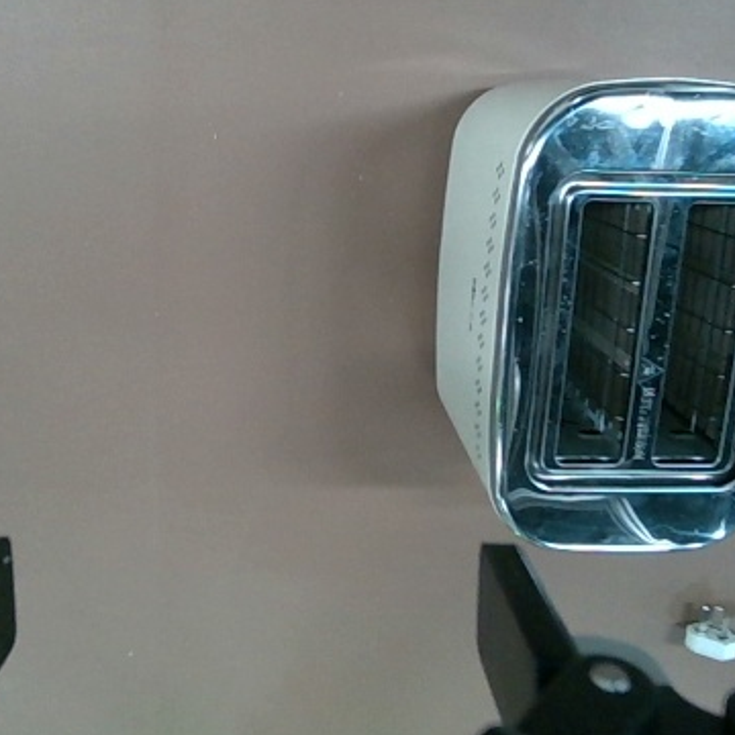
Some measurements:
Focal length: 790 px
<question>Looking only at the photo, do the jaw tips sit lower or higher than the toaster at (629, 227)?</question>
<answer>Lower.</answer>
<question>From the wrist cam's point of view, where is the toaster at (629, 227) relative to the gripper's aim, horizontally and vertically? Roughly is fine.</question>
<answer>17 centimeters to the right and 6 centimeters up.</answer>
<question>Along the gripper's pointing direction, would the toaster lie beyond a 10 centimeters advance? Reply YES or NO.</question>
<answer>YES.</answer>
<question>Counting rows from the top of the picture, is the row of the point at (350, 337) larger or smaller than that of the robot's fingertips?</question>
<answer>Smaller.</answer>
